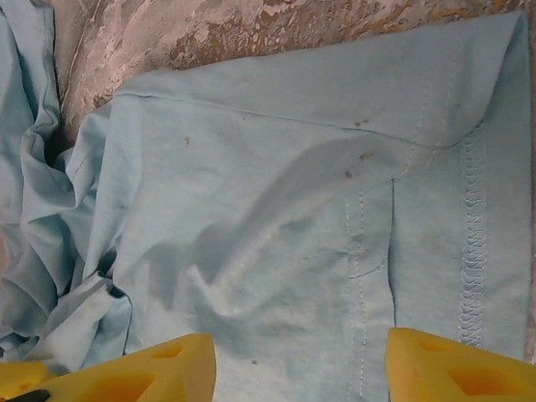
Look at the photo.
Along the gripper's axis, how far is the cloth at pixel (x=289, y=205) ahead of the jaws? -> Approx. 6.9 centimetres.
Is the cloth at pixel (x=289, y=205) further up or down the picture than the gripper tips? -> Up.
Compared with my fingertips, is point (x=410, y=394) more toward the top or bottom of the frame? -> Bottom.
